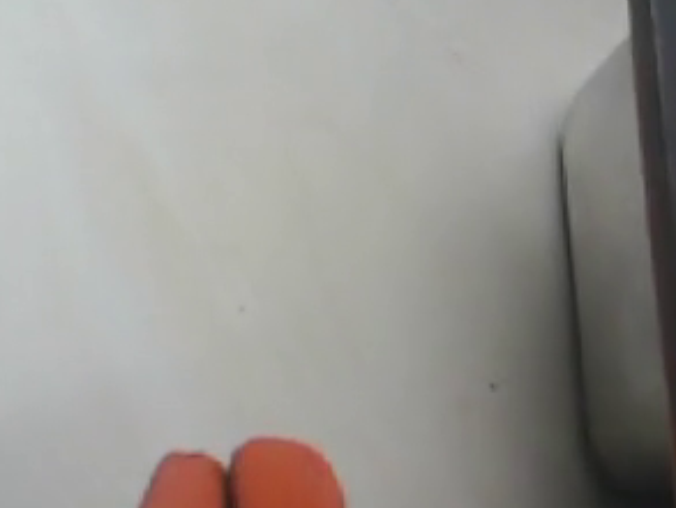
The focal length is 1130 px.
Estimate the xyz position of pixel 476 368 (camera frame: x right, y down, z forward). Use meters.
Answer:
(0.028, 0.023, 0.233)

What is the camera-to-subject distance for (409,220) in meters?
0.237

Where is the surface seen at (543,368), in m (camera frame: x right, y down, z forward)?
(0.042, 0.024, 0.241)

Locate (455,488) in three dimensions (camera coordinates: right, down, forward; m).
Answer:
(0.022, 0.045, 0.223)

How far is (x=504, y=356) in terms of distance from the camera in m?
0.237

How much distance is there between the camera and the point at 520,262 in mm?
247

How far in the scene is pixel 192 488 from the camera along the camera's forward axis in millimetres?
105

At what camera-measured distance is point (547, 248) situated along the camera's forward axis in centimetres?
25.2

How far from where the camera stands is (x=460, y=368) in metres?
0.231

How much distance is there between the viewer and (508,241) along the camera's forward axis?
24.7 centimetres

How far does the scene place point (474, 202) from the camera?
0.246 m

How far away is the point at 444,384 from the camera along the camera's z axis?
228 millimetres

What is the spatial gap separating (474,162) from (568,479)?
6.8 cm
